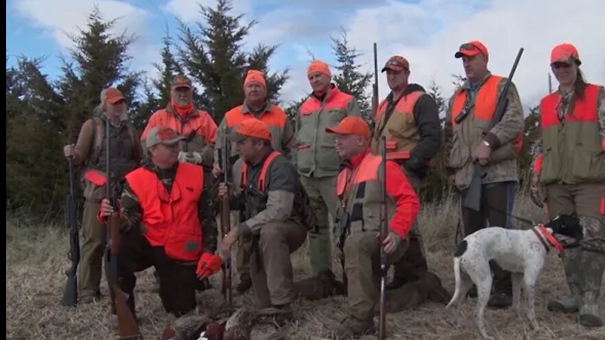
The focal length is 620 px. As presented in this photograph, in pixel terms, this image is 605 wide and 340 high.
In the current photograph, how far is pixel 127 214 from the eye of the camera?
5.45m

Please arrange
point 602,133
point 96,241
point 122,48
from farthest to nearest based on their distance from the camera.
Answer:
1. point 122,48
2. point 96,241
3. point 602,133

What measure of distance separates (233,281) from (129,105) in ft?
9.12

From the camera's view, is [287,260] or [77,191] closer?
[287,260]

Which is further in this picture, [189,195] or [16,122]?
[16,122]

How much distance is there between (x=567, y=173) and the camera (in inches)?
197

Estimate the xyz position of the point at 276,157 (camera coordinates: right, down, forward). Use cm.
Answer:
(-22, -11, 545)

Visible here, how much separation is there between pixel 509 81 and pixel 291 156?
2.38 metres

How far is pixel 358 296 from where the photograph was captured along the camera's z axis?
4.86 m

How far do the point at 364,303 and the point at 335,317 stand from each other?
73 cm

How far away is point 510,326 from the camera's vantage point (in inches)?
193

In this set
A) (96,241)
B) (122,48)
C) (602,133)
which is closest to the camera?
(602,133)

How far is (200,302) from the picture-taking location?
6.25 metres

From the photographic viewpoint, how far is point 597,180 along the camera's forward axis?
16.1ft

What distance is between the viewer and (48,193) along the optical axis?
9.25 m

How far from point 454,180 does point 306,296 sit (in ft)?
6.05

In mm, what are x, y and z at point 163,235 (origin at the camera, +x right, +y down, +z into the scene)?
(-1226, 583, 5539)

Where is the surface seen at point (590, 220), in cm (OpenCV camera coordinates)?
(237, 42, 495)

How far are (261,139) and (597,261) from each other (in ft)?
9.81

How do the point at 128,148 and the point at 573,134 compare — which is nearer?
the point at 573,134

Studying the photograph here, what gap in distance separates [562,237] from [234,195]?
2884 mm

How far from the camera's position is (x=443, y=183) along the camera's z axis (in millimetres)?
9135

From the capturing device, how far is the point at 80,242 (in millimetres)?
6807
